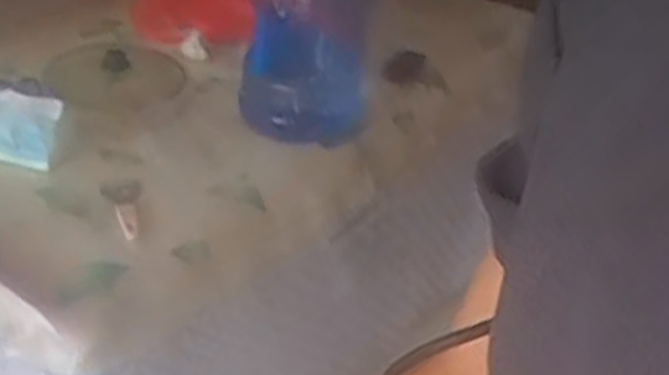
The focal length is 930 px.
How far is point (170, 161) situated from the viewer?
1.500 metres

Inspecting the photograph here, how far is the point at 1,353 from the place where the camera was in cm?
117.0

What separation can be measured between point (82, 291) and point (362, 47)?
66.2cm

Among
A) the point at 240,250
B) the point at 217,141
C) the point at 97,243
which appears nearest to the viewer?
the point at 97,243

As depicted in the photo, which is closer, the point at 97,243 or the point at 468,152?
the point at 97,243

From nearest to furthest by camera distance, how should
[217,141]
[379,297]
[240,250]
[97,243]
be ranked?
1. [97,243]
2. [240,250]
3. [217,141]
4. [379,297]

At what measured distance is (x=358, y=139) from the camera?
1.639 metres

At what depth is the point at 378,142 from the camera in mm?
1685

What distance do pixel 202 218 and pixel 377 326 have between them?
0.576 m

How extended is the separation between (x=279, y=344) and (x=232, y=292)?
0.193 metres

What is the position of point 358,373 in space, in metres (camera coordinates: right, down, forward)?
(0.045, 0.349, 1.755)

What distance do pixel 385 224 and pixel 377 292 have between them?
13.1 cm

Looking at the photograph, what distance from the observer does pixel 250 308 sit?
1.471 m

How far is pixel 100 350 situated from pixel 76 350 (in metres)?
0.041

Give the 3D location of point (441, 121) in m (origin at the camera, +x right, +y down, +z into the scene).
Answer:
(0.212, -0.131, 1.882)

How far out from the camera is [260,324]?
1504mm

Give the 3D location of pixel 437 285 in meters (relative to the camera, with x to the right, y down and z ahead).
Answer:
(0.207, 0.197, 1.895)

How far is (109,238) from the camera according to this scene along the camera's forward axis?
1262 mm

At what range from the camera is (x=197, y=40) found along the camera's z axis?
70.73 inches

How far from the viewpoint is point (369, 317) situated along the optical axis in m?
1.774

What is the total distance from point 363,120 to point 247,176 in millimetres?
295

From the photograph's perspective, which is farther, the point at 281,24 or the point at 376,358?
the point at 376,358

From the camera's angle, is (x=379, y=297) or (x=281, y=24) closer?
(x=281, y=24)
